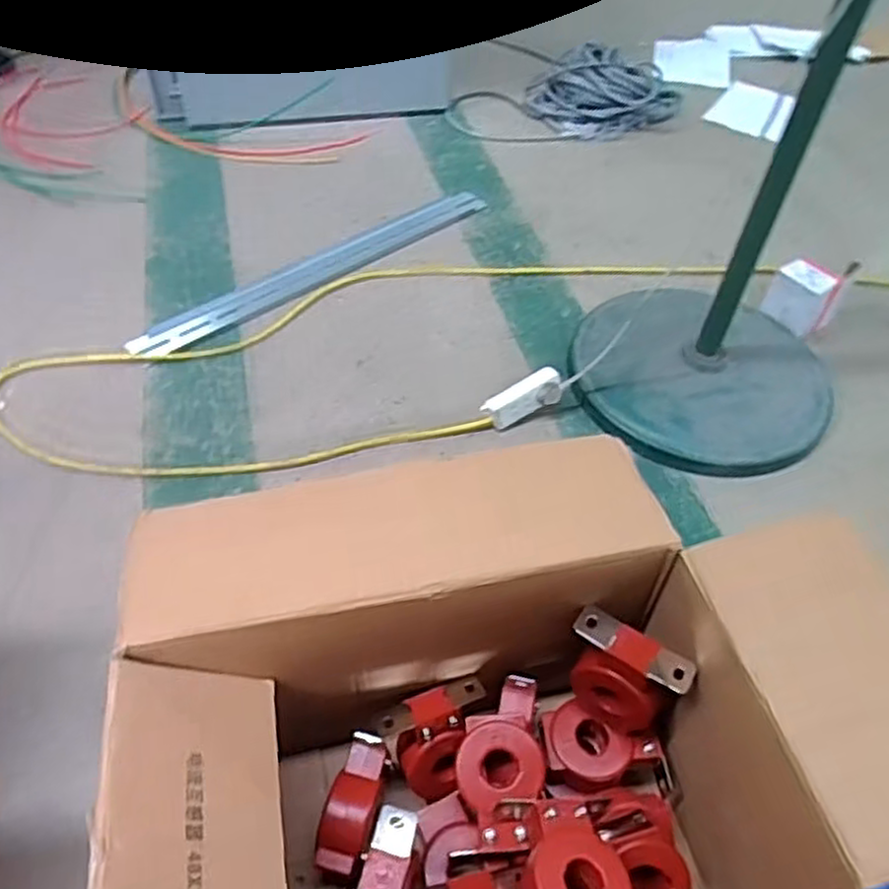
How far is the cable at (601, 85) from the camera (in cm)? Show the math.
Opposite edges: (524, 96), (681, 96)
Physical span ≈ 38.0 cm
Span in the image = 681 − 524 = 157 px
Focal length ≈ 730 px
Depth = focal length × physical span / span in the image = 730 × 38.0 / 157 = 176.7 cm
